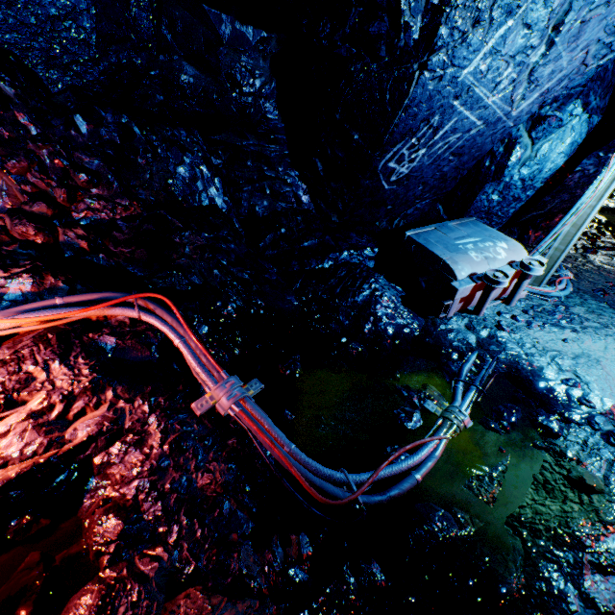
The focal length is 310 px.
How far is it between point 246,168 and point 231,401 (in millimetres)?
2931

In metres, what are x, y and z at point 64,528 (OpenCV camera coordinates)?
(-1.40, 1.28, 1.78)

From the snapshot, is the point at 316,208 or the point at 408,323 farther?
the point at 316,208

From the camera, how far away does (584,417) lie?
2.78m

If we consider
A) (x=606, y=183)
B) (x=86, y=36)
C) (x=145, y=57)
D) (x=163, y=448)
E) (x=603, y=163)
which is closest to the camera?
(x=163, y=448)

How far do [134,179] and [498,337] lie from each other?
4.33m

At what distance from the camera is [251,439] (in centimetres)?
226

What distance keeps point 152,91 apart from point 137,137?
1.46 feet

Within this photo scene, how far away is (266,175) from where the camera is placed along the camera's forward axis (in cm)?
395

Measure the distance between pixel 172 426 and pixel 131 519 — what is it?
1.78 ft

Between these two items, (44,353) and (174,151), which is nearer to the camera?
(44,353)

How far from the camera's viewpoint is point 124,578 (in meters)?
1.57

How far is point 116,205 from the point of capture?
3041mm

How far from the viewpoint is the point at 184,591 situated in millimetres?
1598

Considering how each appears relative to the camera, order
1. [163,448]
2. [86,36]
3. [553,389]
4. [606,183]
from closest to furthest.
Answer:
[163,448] < [86,36] < [553,389] < [606,183]

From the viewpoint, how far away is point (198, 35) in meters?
2.74

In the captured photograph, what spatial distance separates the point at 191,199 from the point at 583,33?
13.8ft

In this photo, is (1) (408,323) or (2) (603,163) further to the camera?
(2) (603,163)

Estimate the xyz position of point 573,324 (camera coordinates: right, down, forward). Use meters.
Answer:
(3.43, 0.22, 3.96)

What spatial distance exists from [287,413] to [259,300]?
1351mm

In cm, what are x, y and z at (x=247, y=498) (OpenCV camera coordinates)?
(-38, 121, 195)

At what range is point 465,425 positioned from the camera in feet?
8.63

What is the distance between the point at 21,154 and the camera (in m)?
2.62
